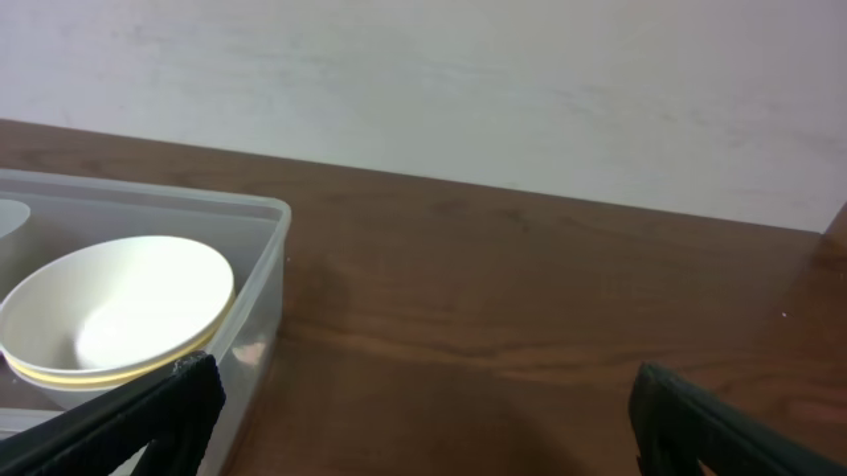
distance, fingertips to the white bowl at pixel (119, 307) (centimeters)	26.0
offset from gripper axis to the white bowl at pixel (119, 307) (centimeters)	left 19.2 and down 8.3
